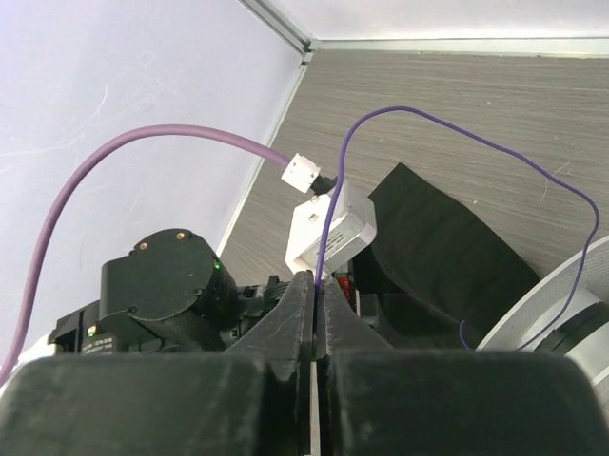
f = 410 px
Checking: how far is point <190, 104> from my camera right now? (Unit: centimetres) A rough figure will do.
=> 83 cm, roughly.
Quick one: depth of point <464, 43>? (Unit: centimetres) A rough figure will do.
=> 62 cm from the camera.
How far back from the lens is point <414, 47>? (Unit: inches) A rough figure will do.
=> About 27 in.
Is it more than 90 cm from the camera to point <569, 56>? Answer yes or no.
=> No.
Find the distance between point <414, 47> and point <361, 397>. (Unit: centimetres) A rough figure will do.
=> About 75 cm.
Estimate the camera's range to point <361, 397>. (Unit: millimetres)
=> Roughly 32 mm.
